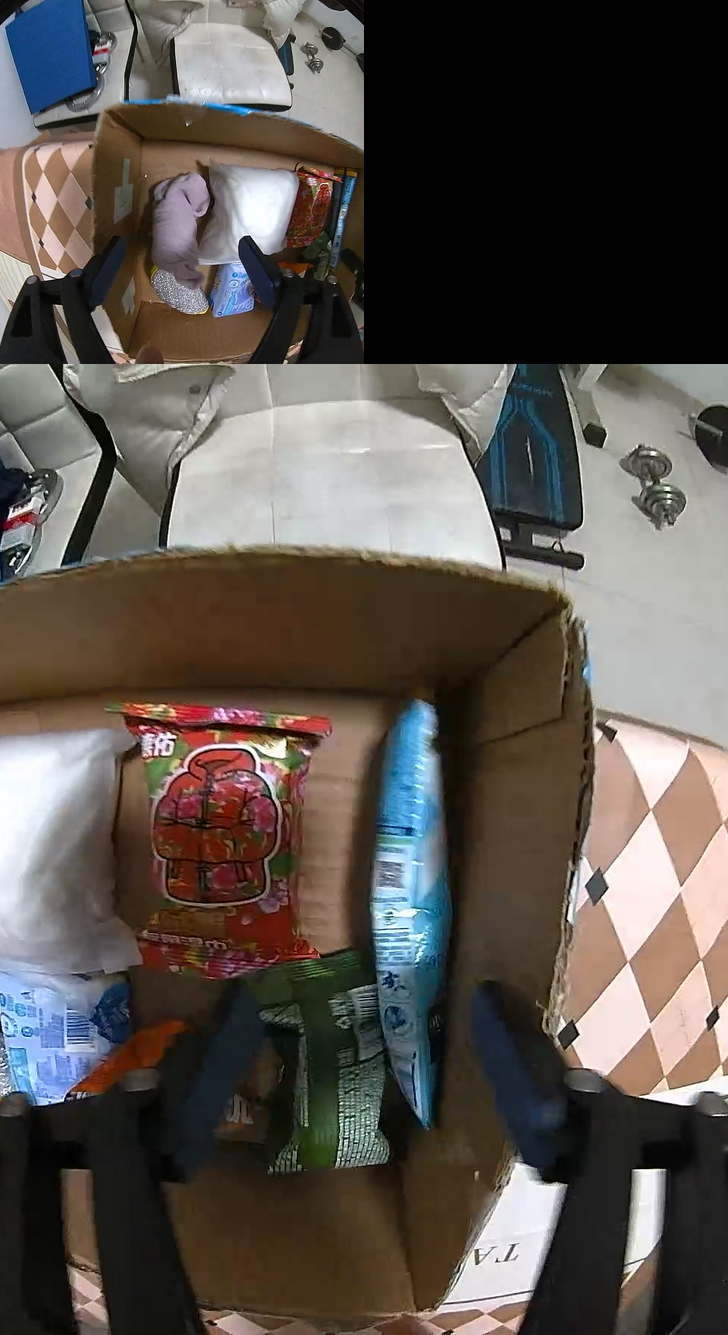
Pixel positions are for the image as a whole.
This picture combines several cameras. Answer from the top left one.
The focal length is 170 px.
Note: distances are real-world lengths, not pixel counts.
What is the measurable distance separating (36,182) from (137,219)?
18.0cm

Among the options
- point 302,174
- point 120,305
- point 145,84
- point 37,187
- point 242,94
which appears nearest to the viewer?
point 120,305

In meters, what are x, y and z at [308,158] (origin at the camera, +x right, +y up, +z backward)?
(0.164, 0.032, -0.178)

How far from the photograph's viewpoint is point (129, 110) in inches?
3.39

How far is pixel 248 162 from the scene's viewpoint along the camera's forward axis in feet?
0.614

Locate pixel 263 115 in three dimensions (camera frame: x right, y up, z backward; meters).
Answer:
(0.045, 0.037, -0.082)

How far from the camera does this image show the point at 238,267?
166 mm

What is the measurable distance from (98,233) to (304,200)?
0.699 ft

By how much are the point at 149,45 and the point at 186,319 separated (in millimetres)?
824

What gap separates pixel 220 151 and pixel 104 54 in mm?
537

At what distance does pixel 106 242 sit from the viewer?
10.9 cm

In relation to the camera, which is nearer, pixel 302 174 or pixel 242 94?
pixel 302 174

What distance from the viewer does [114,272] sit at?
8.7cm

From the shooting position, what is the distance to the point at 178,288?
0.167 metres

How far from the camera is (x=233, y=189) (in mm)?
139

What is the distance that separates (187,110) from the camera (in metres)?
0.088

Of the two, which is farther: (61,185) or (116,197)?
(61,185)
